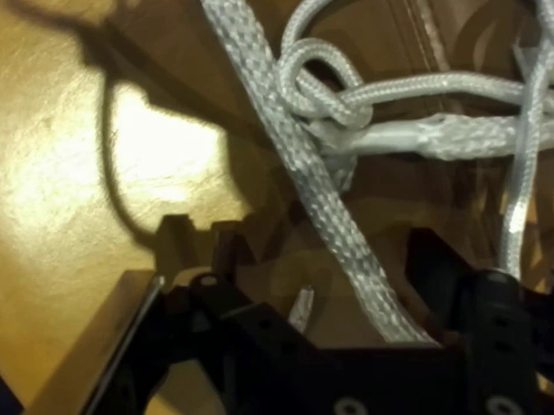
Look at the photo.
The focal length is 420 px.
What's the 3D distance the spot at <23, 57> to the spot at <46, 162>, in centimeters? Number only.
3.9
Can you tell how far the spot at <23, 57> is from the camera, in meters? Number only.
0.150
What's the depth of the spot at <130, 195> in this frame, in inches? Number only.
6.4
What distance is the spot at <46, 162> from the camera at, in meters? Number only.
0.160
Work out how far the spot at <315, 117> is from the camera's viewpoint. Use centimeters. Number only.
14.7
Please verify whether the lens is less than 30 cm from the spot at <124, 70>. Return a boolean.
True
